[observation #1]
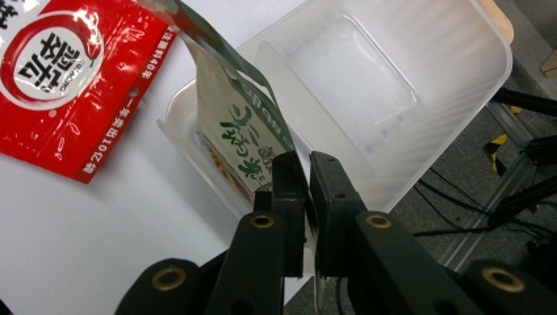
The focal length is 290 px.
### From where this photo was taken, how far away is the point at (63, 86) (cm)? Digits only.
21.8

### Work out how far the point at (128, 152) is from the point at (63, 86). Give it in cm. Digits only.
6.9

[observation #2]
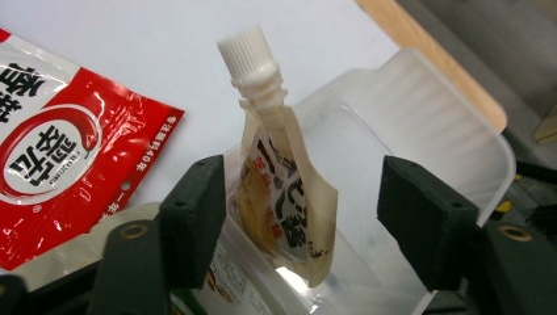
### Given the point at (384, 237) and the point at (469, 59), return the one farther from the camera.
point at (469, 59)

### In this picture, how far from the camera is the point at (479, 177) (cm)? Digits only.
22.8

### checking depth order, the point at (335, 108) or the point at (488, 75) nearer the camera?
point at (335, 108)

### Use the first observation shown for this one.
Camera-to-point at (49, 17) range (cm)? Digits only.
22.5

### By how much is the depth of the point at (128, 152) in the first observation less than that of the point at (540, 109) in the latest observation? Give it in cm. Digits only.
109.0

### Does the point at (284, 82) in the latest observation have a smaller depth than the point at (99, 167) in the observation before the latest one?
No

